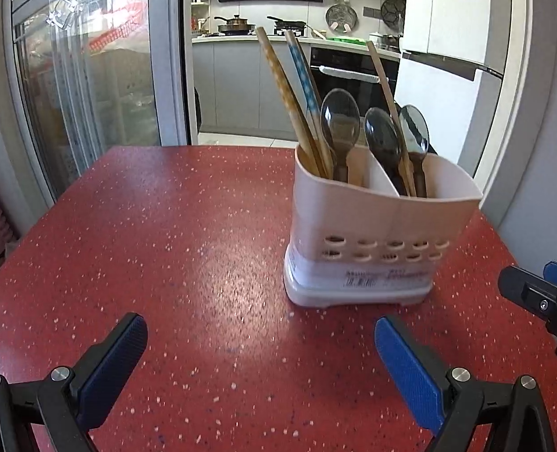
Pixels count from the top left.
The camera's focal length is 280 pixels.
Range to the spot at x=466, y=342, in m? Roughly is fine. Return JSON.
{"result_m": 0.22}
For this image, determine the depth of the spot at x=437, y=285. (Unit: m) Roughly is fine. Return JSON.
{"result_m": 0.28}
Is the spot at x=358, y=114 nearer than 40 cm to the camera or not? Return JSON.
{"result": true}
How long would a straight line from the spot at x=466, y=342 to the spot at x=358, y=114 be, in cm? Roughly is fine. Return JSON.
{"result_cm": 24}
